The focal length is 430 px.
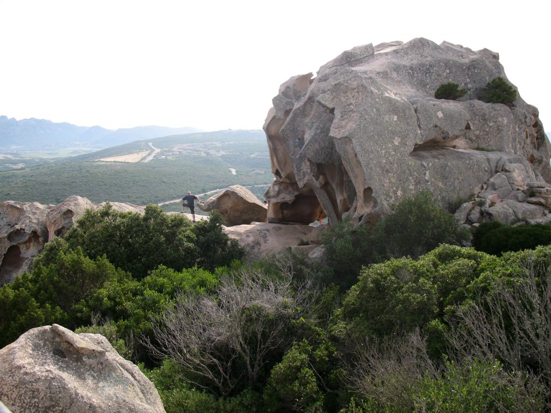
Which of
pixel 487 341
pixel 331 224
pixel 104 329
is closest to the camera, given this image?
pixel 487 341

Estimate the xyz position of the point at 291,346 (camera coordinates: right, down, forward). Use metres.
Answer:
(0.43, 3.82, 11.70)

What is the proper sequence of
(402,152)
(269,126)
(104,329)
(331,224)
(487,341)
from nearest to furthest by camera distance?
(487,341) → (104,329) → (402,152) → (331,224) → (269,126)

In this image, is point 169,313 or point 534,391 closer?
point 534,391

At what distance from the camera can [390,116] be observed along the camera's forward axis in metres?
17.9

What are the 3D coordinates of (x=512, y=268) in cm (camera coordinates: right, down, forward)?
(537, 140, 969)

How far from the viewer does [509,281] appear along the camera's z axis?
923 cm

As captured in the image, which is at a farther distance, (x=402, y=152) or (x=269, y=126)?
(x=269, y=126)

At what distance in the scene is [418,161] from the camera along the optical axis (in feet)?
59.5

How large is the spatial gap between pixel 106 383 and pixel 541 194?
57.0 ft

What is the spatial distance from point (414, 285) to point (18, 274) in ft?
66.6

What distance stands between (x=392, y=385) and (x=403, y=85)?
55.9 feet

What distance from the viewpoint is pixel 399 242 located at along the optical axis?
15703 mm

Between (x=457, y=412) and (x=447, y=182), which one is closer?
(x=457, y=412)

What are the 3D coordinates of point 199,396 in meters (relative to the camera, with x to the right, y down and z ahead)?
(-1.77, 4.42, 9.95)

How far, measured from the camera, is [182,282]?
50.4 feet

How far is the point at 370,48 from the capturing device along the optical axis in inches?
945

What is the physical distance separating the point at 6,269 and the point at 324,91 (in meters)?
19.5

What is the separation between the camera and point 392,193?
17.3 metres

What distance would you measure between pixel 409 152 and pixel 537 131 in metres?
12.2

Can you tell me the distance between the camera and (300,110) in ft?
74.8

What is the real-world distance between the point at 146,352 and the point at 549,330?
10.5 meters

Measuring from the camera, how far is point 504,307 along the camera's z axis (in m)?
8.75
